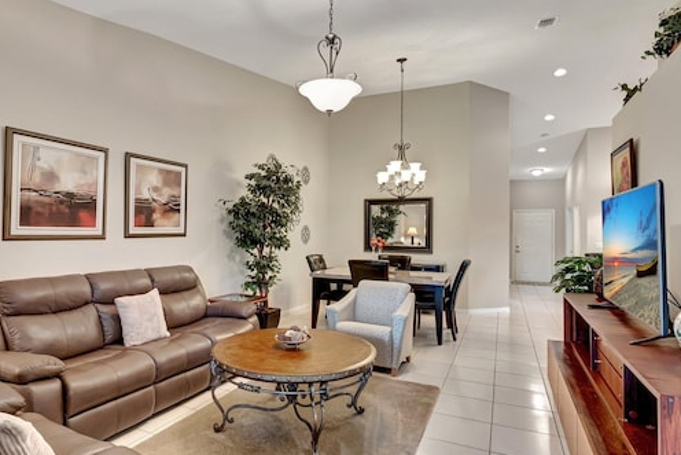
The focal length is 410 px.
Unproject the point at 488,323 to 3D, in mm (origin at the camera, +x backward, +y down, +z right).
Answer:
(-5987, 1357, 2054)

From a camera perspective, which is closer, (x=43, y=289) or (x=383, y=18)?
(x=43, y=289)

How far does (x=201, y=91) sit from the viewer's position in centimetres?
471

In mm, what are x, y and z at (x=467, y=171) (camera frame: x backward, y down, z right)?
(-6531, -857, 1920)

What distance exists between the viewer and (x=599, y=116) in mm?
7721

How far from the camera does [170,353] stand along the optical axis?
2.89 metres

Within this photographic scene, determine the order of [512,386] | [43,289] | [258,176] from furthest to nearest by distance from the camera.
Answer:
[258,176] > [512,386] > [43,289]

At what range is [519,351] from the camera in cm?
470

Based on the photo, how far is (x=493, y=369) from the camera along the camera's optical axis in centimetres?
408

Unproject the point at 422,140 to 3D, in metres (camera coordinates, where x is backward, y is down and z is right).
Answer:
(-6.78, -1.38, 1.28)

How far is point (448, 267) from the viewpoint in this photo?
6.64m

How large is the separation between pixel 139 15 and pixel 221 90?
135cm

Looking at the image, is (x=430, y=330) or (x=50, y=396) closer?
(x=50, y=396)

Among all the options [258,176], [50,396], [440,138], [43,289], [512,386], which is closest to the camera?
[50,396]

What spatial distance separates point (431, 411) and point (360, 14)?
3580 millimetres

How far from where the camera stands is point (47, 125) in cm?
321

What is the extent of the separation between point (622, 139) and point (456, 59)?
2.57m

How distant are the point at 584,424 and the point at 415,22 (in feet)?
12.3

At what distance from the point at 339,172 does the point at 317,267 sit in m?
2.01

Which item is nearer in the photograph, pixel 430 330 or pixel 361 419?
pixel 361 419

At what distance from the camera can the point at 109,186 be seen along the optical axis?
12.2ft

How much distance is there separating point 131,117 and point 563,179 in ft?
38.9

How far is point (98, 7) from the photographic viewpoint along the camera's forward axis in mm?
3483
